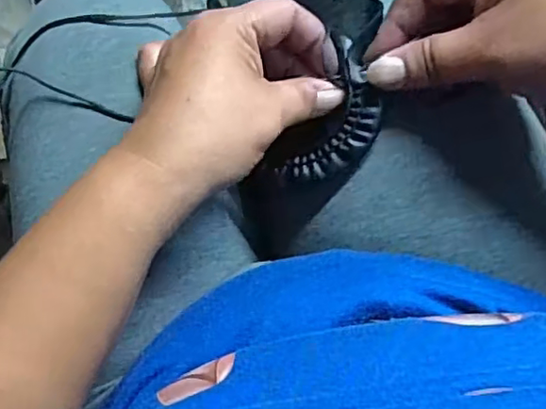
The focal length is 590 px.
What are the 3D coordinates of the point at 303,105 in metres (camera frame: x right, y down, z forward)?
(0.011, -0.048, 0.302)

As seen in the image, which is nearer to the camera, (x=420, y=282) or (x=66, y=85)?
(x=420, y=282)

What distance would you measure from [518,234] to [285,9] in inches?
6.08

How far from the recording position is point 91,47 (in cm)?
31.6

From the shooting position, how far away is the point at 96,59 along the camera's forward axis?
315mm

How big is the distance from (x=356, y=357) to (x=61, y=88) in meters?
0.209

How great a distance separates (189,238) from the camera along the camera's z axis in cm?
32.3

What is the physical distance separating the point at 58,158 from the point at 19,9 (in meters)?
0.274

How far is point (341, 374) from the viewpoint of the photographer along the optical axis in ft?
0.684

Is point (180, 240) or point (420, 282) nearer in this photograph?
point (420, 282)

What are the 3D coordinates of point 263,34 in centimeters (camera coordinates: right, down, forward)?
(-0.7, -7.9, 28.2)

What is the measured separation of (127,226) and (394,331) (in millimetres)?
110

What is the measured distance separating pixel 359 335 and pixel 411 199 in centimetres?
11.1

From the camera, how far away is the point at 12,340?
0.218 m

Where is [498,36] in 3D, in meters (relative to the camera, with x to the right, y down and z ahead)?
(0.087, -0.068, 0.272)

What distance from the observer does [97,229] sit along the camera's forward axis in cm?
23.6

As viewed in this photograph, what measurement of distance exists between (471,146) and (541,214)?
4.7 cm

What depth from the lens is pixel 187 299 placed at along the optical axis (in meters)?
0.320

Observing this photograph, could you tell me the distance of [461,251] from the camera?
12.53 inches

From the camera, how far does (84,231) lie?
23.4 centimetres
